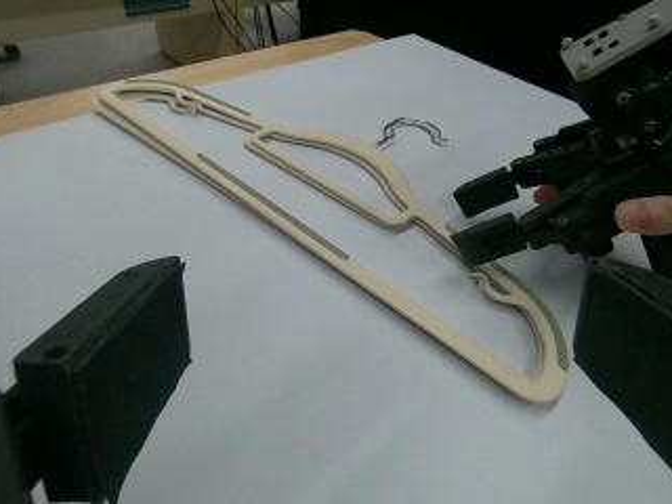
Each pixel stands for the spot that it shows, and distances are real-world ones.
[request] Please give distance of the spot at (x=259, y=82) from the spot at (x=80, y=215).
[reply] about 0.246m
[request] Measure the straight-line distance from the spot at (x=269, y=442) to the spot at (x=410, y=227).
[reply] about 0.179m
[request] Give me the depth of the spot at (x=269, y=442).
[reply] about 0.202m
